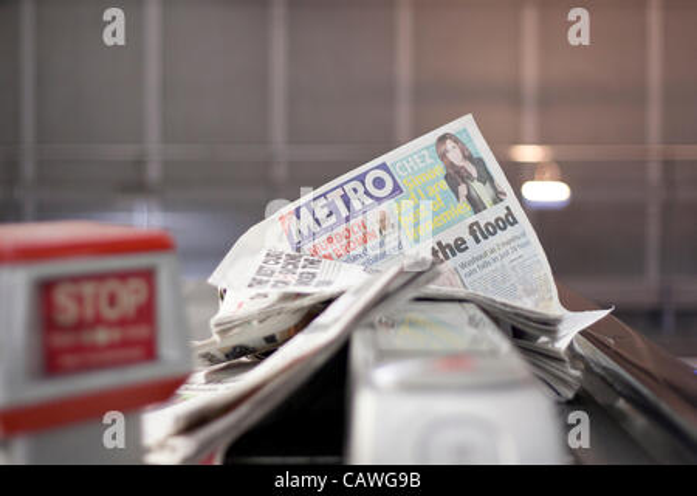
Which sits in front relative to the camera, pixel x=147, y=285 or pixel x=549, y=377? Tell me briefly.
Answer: Pixel x=147, y=285, by the look of it.
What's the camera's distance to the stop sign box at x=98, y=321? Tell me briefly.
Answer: It's 896 mm away.
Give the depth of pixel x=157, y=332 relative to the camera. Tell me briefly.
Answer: Roughly 918 mm.
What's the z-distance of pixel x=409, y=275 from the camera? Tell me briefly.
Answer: It's 1220 mm away.
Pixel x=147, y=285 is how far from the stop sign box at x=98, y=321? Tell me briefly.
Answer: Approximately 50 mm.
